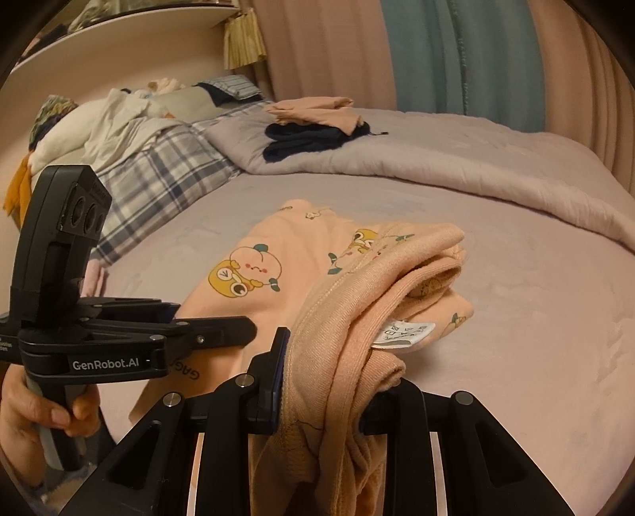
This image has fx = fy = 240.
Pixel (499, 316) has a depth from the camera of 23 centimeters.
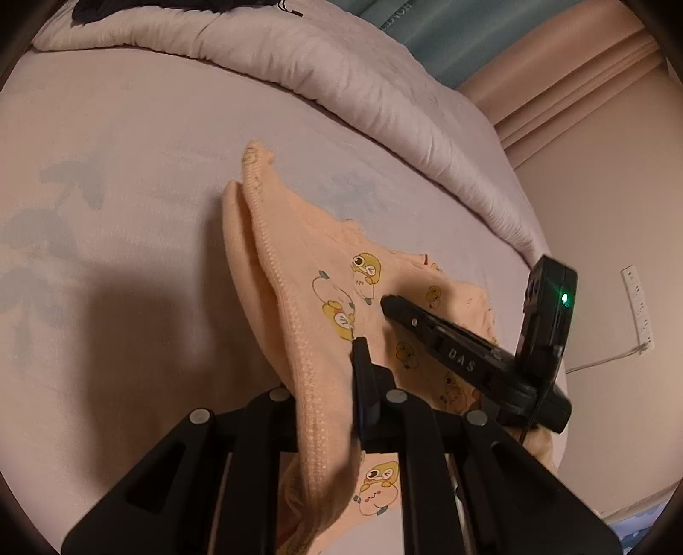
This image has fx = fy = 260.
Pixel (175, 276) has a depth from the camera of 13 centimeters.
